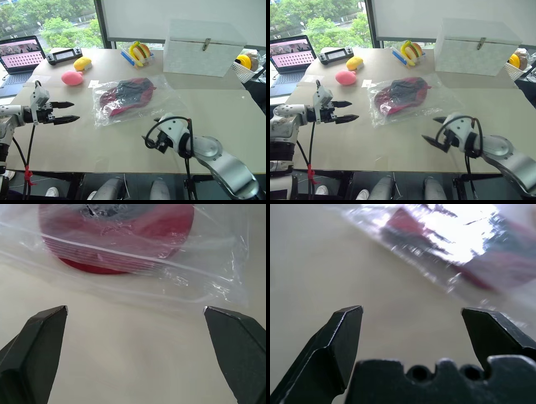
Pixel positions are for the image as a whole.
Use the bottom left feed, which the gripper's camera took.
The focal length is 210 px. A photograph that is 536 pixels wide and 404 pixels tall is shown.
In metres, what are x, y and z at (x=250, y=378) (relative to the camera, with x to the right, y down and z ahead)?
(0.039, 0.025, 0.071)

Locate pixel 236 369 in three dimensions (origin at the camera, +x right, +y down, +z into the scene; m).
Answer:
(0.038, 0.024, 0.078)

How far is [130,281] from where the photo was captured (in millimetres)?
209

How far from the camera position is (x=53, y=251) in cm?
21.1

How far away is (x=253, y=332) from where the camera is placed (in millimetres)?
73

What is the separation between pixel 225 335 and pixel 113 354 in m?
0.10

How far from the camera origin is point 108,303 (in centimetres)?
19.5

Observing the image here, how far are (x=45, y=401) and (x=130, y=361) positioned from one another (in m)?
0.10

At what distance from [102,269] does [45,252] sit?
0.215 feet

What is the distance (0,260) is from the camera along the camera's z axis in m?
0.20

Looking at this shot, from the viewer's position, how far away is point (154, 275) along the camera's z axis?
21.5 cm

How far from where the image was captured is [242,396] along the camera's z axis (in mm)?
74

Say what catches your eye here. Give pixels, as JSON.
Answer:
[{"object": "bag", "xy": [213, 266]}, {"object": "cap", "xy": [120, 240]}]

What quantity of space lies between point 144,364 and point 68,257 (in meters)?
0.13

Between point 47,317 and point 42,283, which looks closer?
point 47,317

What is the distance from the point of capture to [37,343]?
6.6cm

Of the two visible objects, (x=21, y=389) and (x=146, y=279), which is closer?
(x=21, y=389)

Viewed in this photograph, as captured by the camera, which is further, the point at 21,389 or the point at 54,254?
the point at 54,254
